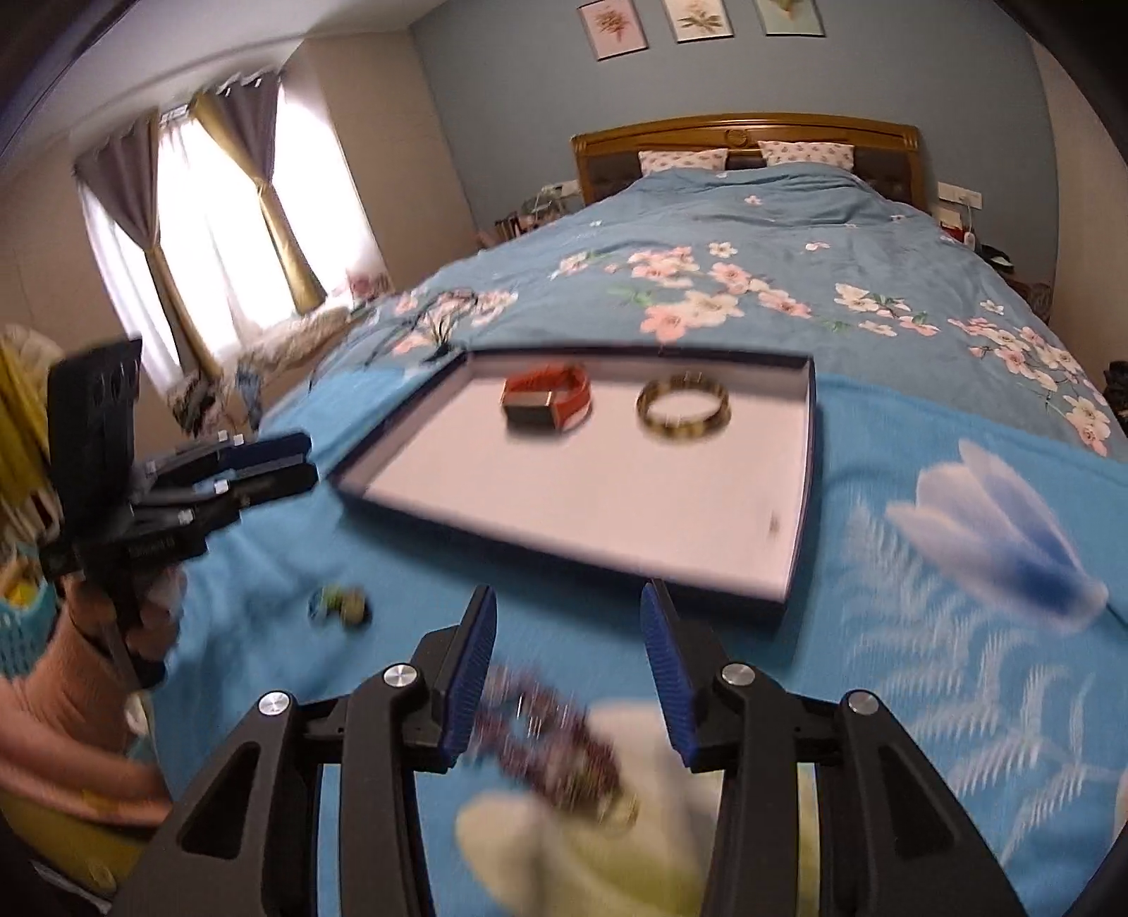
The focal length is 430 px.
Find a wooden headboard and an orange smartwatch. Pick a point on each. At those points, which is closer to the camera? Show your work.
Wooden headboard: at (703, 132), depth ≈ 147.3 cm
Orange smartwatch: at (550, 396), depth ≈ 28.9 cm
Comparison: 28.9 < 147.3
Closer to the camera: orange smartwatch
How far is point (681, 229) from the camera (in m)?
0.86
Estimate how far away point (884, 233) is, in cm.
83.7
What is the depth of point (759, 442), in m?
0.24
